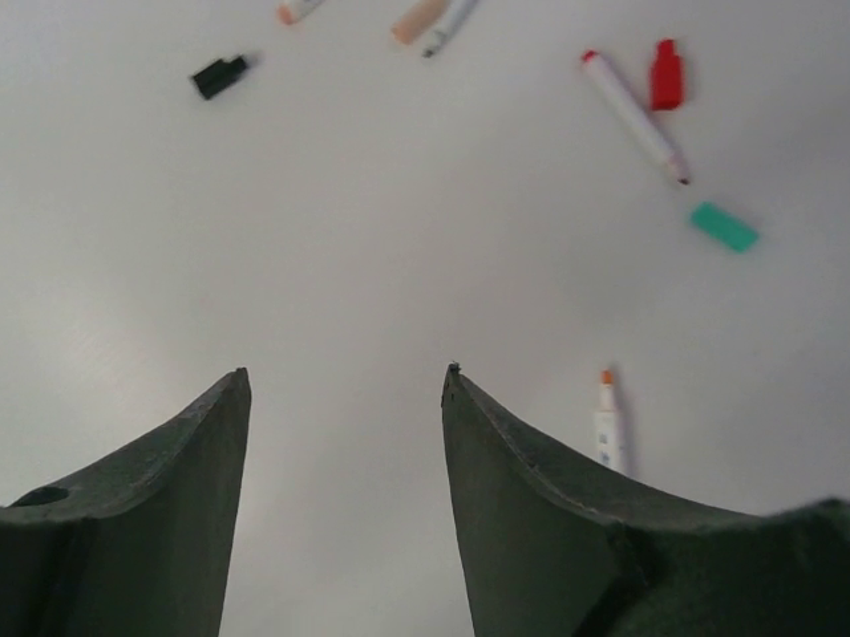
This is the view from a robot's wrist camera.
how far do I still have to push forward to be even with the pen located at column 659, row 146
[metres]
Estimated 0.168 metres.

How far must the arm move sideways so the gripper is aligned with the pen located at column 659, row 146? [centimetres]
Should be 15.8 centimetres to the right.

